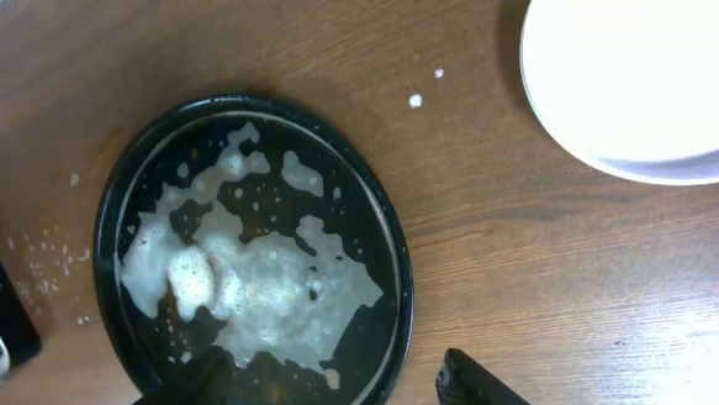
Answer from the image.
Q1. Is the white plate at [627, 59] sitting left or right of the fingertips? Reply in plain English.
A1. Relative to the end effector, the white plate at [627, 59] falls on the right.

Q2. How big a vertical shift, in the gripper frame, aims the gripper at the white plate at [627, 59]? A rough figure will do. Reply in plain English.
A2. In the end effector frame, the vertical misalignment between the approach axis and the white plate at [627, 59] is 6 centimetres up.

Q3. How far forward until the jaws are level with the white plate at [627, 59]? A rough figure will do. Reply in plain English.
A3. Along where the gripper points, the separation between its tips and the white plate at [627, 59] is 22 centimetres.

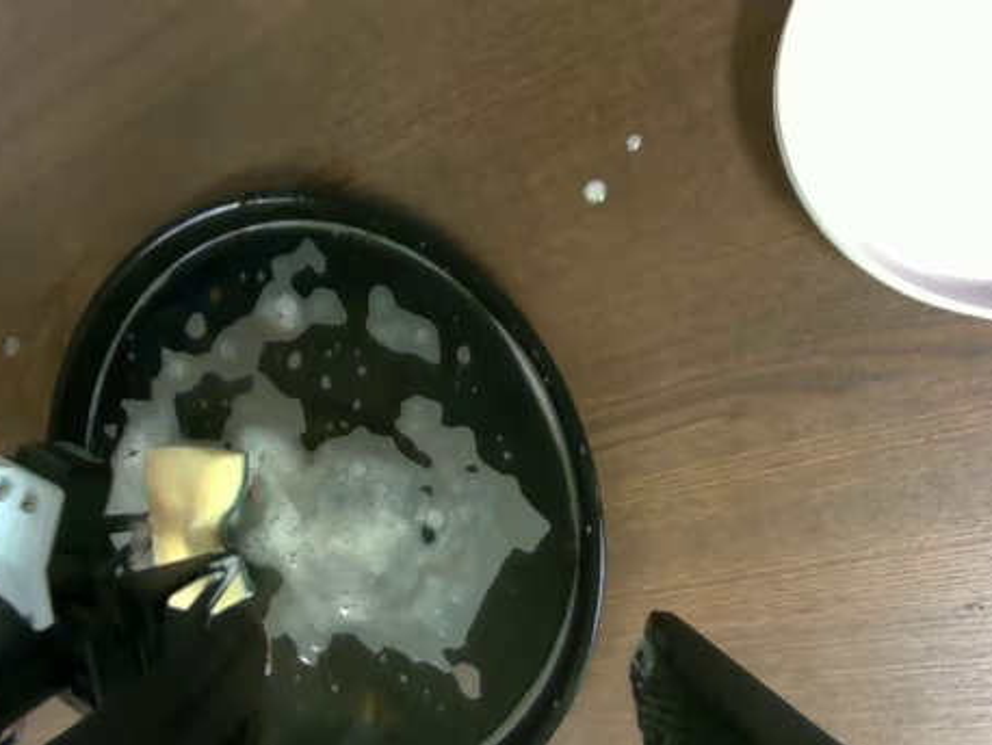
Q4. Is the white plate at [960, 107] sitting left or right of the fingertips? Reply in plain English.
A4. Relative to the end effector, the white plate at [960, 107] falls on the right.

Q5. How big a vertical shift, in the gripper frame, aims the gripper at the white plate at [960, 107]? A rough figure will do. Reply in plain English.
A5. In the end effector frame, the vertical misalignment between the approach axis and the white plate at [960, 107] is 6 centimetres up.

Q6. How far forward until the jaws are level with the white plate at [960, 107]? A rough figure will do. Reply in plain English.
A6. Along where the gripper points, the separation between its tips and the white plate at [960, 107] is 22 centimetres.

